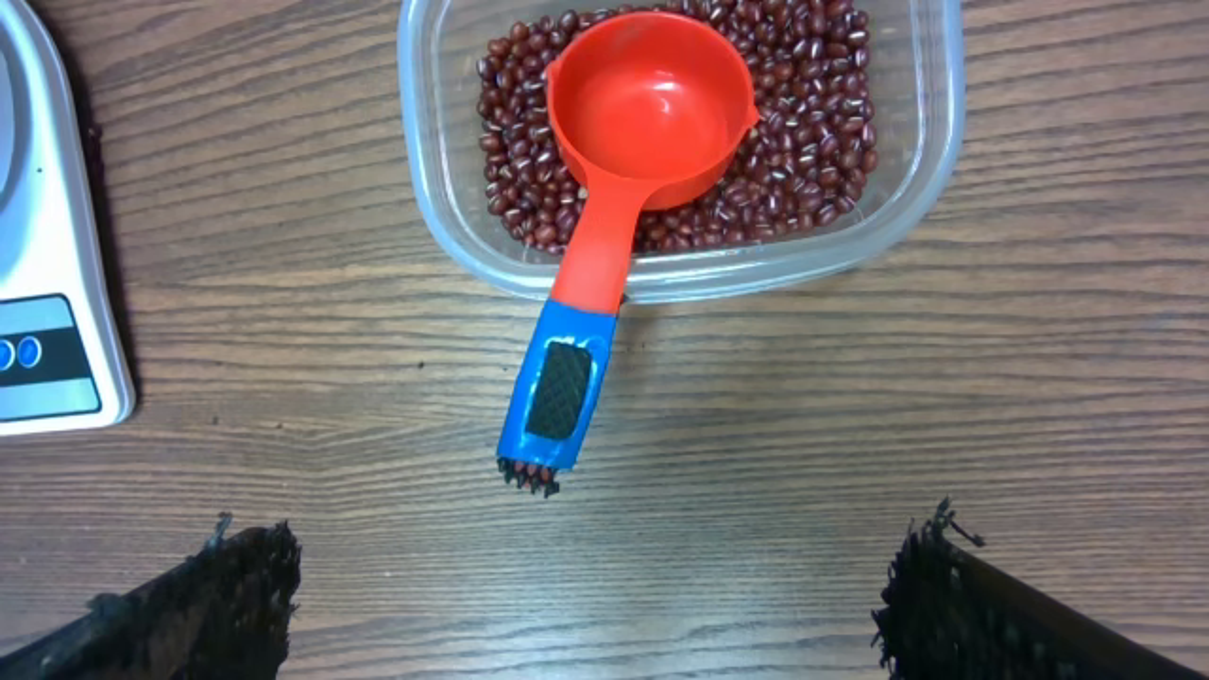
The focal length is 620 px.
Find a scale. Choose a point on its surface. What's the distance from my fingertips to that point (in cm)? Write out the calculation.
Where the fingertips would meet: pixel (598, 562), depth ~ 9.5 cm
Scale: pixel (65, 376), depth ~ 27.5 cm
Ahead = object depth - fingertip depth = 27.5 - 9.5 = 18.0 cm
Right of the fingertips ~ -24.2 cm
Down from the fingertips ~ -1.7 cm
Straight-line distance = sqrt(ahead**2 + right**2 + down**2) = sqrt(18.0**2 + (-24.2)**2 + (-1.7)**2) = 30.2 cm
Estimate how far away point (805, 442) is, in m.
0.249
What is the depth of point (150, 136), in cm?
27.7
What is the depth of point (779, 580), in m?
0.256
